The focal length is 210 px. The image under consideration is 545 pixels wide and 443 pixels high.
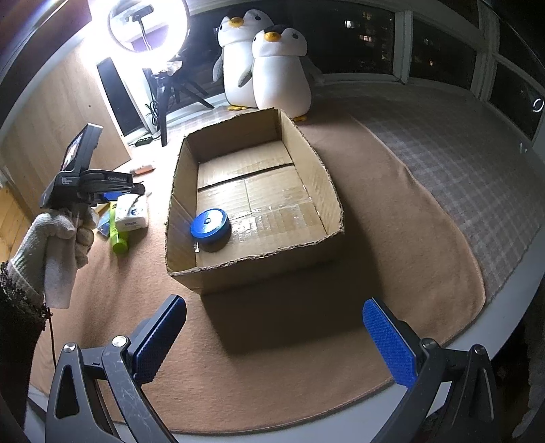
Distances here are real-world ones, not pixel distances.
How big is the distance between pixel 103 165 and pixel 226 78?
0.413 metres

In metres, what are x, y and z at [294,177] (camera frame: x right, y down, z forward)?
(0.030, -0.084, 0.293)

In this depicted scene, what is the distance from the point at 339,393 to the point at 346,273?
0.126 m

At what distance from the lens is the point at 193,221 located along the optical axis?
254 mm

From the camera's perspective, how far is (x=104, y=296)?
0.238 meters

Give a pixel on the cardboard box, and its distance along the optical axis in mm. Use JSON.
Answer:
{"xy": [320, 191], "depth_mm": 232}

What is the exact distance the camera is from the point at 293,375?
0.549 ft

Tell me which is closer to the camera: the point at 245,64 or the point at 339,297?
the point at 339,297

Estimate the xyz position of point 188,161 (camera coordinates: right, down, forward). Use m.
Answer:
(-0.138, -0.121, 0.305)

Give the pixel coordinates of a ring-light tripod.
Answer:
(160,92)

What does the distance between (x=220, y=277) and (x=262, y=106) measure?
0.353 m

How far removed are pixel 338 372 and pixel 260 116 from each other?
37.2 cm

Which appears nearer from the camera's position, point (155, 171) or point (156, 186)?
point (156, 186)

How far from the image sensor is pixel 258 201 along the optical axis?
10.95 inches

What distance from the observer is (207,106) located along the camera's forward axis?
0.503 metres

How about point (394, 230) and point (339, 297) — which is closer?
point (339, 297)

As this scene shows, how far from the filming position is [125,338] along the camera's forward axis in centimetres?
6.2

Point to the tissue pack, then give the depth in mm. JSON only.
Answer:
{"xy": [133, 215], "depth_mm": 271}

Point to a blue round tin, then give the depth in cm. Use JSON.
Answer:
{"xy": [209, 227], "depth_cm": 24.4}

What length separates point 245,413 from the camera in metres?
0.149

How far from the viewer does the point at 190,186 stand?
28.9cm
